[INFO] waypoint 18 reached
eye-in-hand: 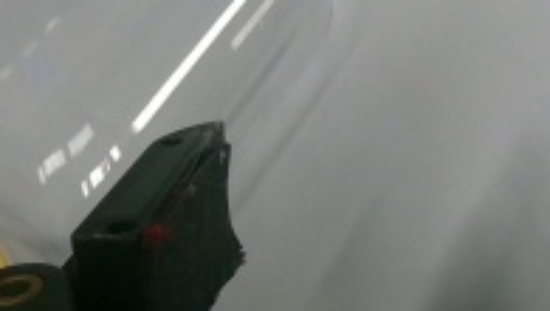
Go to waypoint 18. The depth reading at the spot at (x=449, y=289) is 5.0 inches.
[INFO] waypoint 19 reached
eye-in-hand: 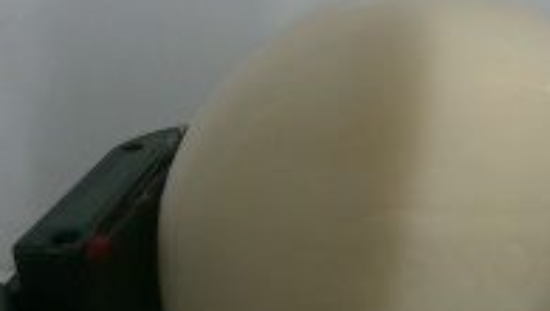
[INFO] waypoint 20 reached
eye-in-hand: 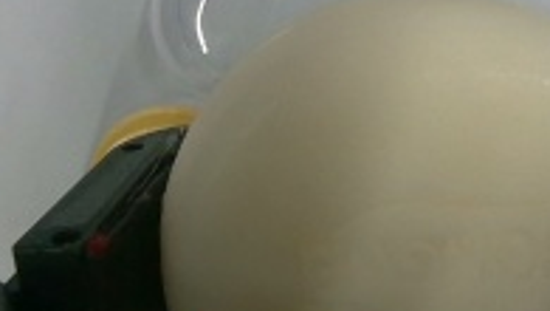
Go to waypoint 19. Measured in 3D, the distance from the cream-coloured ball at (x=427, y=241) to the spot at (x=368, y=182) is 0.4 inches.
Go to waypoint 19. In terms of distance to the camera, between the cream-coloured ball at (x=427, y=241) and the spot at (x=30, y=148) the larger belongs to the spot at (x=30, y=148).
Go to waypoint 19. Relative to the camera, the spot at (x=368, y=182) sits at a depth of 2.7 inches.
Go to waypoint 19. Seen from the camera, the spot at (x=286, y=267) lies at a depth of 2.8 inches.
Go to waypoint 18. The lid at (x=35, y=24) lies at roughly 6.7 inches from the camera.
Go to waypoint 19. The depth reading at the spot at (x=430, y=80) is 2.6 inches.
